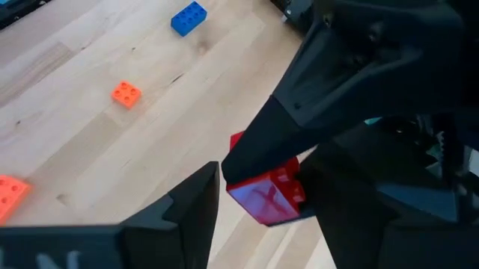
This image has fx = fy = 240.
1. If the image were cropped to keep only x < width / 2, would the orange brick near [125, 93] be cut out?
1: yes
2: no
2
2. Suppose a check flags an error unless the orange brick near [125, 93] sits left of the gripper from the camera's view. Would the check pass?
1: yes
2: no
1
